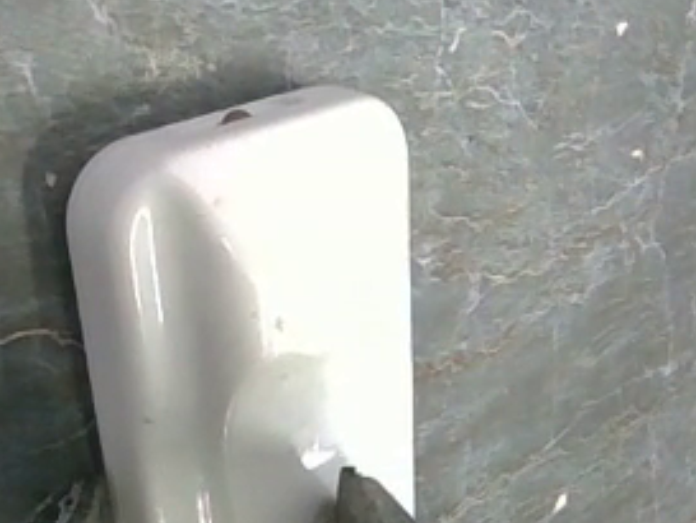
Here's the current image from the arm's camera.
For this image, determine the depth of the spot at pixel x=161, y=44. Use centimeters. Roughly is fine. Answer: Somewhere near 14 centimeters.
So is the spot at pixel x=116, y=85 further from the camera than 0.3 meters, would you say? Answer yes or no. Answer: no
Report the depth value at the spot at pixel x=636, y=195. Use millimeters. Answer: About 225 millimeters from the camera.
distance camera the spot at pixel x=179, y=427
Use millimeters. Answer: The depth is 136 millimeters.
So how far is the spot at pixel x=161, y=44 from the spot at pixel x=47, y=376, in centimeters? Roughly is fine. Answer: Approximately 4 centimeters.
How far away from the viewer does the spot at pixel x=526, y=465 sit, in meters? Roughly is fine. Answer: About 0.22 meters.
